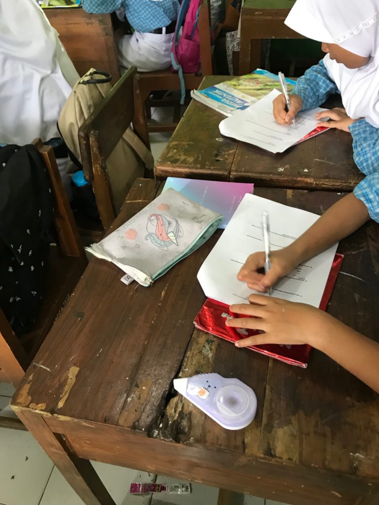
In reality, the worksheet paper located at column 253, row 242 is 197 mm wide.
Of the beige canvas bag and the white correction tape dispenser, the one with the larger depth is the beige canvas bag.
For the white correction tape dispenser, the width is 53 mm.
End to end, the white correction tape dispenser spans about 109 mm.
The maximum extent of the white ballpoint pen located at column 267, row 244 is roughly 128 mm.
As the crow flies, the pink and blue notebook located at column 212, row 194 to the white ballpoint pen located at column 267, row 244 is 198 mm.
